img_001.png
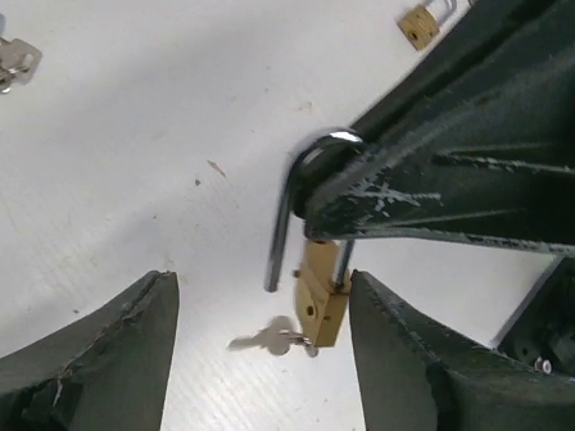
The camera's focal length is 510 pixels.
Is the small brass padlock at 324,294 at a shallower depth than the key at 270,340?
yes
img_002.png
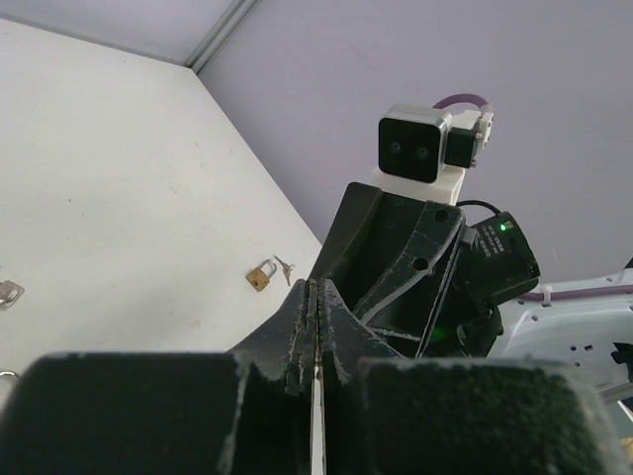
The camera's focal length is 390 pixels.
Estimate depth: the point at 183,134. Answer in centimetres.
The z-distance from the camera to the point at 183,134 is 65.7 centimeters.
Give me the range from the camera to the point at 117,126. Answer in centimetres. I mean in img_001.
The point at 117,126 is at a depth of 29.0 centimeters.
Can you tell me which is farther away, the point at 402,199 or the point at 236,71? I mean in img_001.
Comparing the point at 236,71 and the point at 402,199, the more distant object is the point at 236,71.
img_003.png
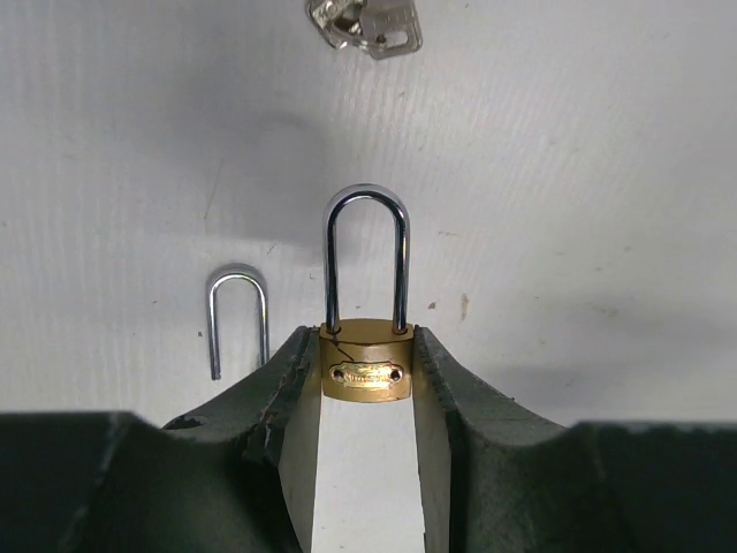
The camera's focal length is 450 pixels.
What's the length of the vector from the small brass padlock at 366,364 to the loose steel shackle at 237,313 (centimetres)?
Going straight from the small brass padlock at 366,364 to the loose steel shackle at 237,313 covers 7.2 centimeters.
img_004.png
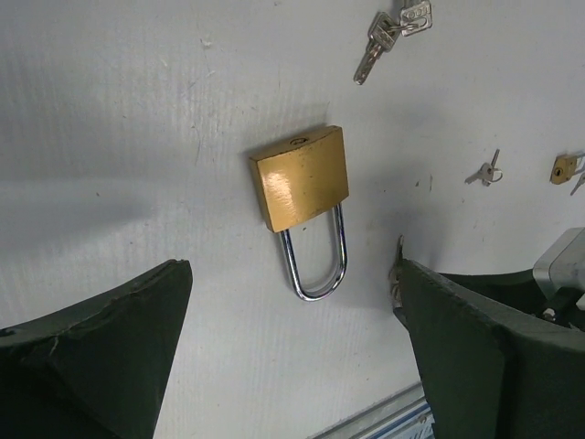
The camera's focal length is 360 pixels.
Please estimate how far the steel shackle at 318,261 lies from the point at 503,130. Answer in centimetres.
The 3D distance between the steel shackle at 318,261 and the point at 503,130 comes to 21.3 centimeters.
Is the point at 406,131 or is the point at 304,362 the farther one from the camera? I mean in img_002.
Looking at the point at 406,131 and the point at 304,362, the one further back is the point at 406,131.
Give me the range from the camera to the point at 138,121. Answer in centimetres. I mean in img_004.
The point at 138,121 sits 15.7 centimeters from the camera.
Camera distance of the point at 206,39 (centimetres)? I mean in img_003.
The range from the camera to the point at 206,39 is 13.7 centimeters.
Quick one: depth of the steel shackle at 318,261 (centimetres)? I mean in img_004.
Looking through the camera, the steel shackle at 318,261 is about 24.8 centimeters away.
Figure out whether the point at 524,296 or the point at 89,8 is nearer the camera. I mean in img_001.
Looking at the point at 89,8 and the point at 524,296, what sits nearer the lens is the point at 89,8.
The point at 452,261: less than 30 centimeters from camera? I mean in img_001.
no
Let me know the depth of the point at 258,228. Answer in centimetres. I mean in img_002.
The z-distance from the camera to the point at 258,228 is 66.5 centimeters.
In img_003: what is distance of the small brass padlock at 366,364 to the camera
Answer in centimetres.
The estimated depth of the small brass padlock at 366,364 from the camera is 14.2 centimeters.
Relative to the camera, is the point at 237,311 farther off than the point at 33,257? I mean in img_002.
yes
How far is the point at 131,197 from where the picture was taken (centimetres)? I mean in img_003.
Seen from the camera, the point at 131,197 lies at a depth of 15.6 centimeters.
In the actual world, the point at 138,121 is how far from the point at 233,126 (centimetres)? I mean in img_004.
Taking depth into account, the point at 138,121 and the point at 233,126 are 4.5 centimeters apart.
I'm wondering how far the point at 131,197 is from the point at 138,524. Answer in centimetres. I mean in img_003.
The straight-line distance between the point at 138,524 and the point at 131,197 is 14.0 centimeters.
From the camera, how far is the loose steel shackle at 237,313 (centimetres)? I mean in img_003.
The distance from the camera to the loose steel shackle at 237,313 comes out to 18.8 centimeters.
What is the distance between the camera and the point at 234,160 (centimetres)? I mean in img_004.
The picture puts the point at 234,160 at a depth of 18.8 centimeters.
